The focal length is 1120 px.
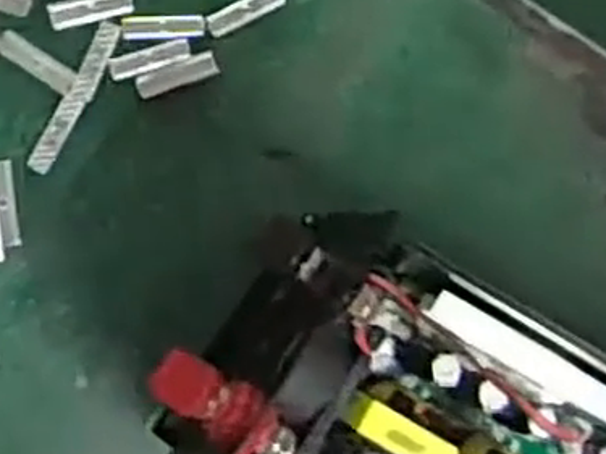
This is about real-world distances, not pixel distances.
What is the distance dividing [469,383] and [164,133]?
0.451 ft

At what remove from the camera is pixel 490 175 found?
17.47 inches

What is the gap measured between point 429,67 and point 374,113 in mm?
29

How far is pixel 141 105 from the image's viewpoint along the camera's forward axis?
15.82 inches

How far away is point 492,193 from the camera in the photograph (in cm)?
44.4

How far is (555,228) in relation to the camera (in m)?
0.451

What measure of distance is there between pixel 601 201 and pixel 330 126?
0.111m

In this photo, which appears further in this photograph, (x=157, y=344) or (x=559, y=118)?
(x=559, y=118)

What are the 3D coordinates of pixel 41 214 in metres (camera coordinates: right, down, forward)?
(-0.093, -0.004, 0.391)

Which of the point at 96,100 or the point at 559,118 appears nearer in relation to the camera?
the point at 96,100

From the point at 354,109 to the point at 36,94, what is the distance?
119mm

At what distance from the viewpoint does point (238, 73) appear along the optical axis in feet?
1.359

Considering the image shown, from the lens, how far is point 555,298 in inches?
17.78

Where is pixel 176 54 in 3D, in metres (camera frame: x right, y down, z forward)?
(-0.046, -0.063, 0.406)

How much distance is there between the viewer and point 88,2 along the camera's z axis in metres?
0.396

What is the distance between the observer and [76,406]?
39.3 centimetres

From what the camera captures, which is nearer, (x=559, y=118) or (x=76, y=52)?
(x=76, y=52)

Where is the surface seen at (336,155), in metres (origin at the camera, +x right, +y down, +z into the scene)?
(0.012, -0.027, 0.425)

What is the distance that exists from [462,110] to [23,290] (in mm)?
180

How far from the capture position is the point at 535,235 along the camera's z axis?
1.472 feet

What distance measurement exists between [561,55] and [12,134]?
21.6 cm
